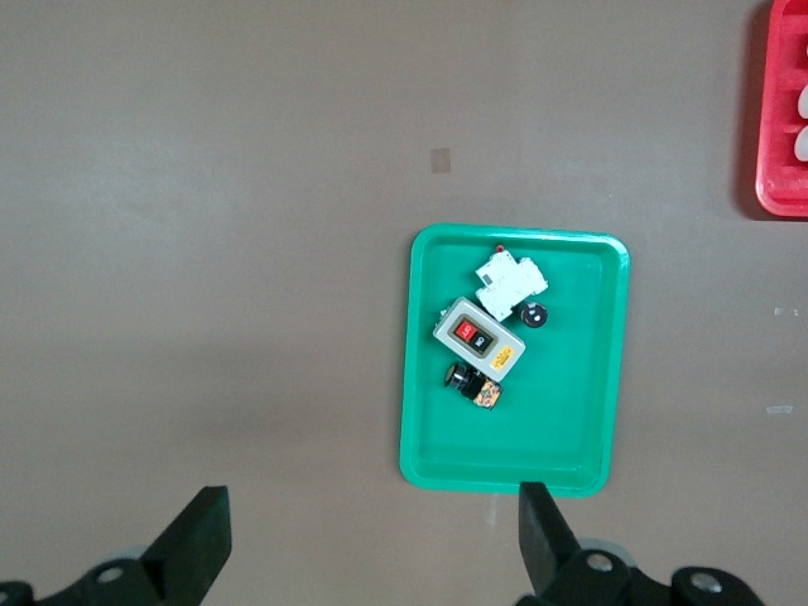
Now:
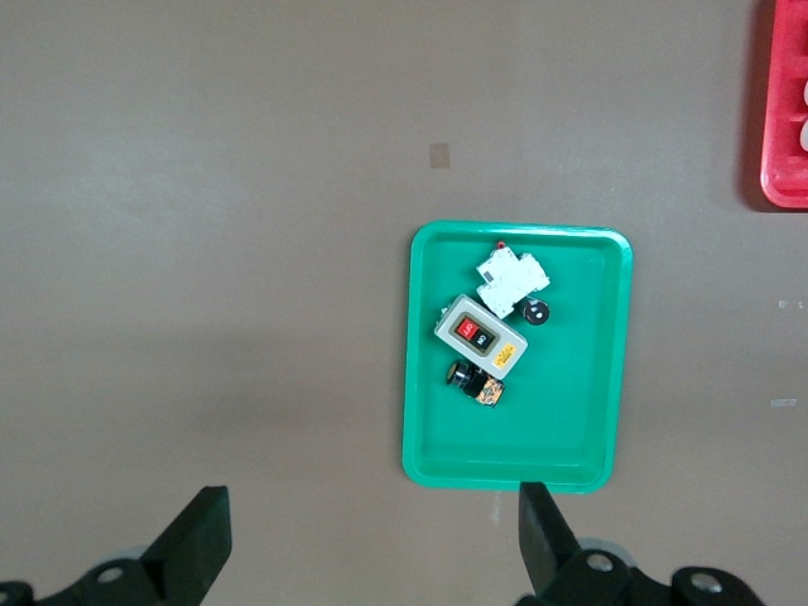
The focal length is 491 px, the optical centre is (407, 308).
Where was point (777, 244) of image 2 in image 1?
[772, 251]
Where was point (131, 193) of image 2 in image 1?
[137, 193]
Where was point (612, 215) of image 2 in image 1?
[610, 221]
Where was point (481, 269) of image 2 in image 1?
[480, 272]
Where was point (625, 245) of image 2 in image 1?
[623, 251]
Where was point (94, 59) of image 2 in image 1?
[104, 63]
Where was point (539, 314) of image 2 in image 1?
[537, 317]
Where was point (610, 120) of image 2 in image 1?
[608, 128]
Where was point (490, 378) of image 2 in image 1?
[488, 380]
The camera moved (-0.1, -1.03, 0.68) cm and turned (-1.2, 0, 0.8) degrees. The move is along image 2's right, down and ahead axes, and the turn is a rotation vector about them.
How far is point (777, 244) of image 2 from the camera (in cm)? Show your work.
In image 1: (772, 251)
Lens distortion: small
With the camera's turn undone = (772, 251) rotated by (1.2, 0, -0.8) degrees = (772, 235)
Parallax in y = 235 - 244 = -9 px, too small to triangulate
Depth ≈ 59.8 cm
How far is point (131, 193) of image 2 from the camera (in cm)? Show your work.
In image 1: (137, 193)
Lens distortion: small
With the camera's turn undone = (137, 193) rotated by (1.2, 0, -0.8) degrees = (134, 186)
Parallax in y = 186 - 193 = -7 px, too small to triangulate
Depth ≈ 60.7 cm
